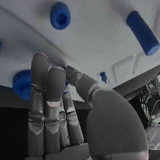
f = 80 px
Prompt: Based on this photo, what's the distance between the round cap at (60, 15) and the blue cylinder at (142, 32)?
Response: Approximately 64 millimeters.

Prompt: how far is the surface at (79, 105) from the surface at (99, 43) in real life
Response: Approximately 345 millimeters.

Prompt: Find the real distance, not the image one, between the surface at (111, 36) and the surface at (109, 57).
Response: Approximately 46 millimeters.

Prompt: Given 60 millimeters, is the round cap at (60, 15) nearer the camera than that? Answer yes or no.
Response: Yes.

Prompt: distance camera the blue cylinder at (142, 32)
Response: Approximately 49 millimeters.

